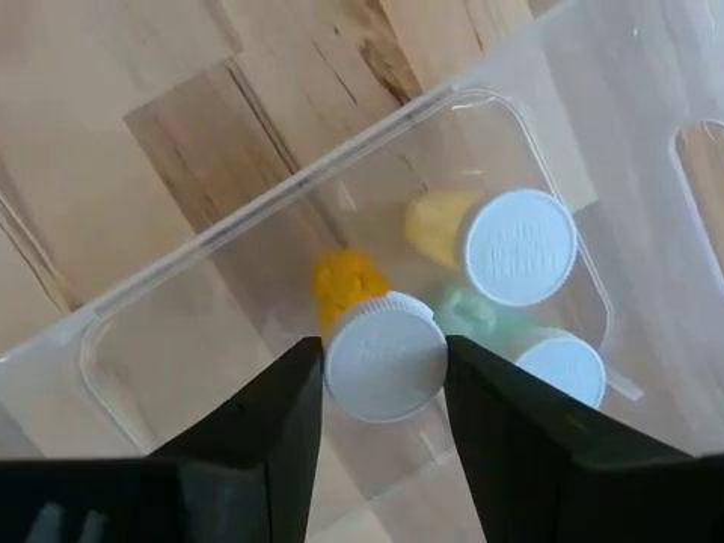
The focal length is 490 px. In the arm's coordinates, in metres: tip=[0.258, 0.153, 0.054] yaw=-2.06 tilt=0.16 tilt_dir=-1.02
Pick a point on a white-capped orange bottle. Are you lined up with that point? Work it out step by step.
White-capped orange bottle: at (370, 340)
Going straight down, the gripper lands at: (389, 353)
Error right in the image ≈ -0.005 m
Error up in the image ≈ 0.007 m
Image right, in the arm's axes = (cos(yaw), sin(yaw)) = (cos(-2.06), sin(-2.06)) = (-0.470, -0.883)
Image up, in the arm's axes = (-sin(yaw), cos(yaw)) = (0.883, -0.470)
Move = error right · image right + error up · image up = -0.005 · (-0.470, -0.883) + 0.007 · (0.883, -0.470) = (0.009, 0.001) m
Goal = tip + move = (0.258, 0.153) + (0.009, 0.001) = (0.267, 0.154) m
Length of the move = √(0.009² + 0.001²) = 0.009 m
Lined up (within 0.02 m)? 0.009 < 0.02, so yes
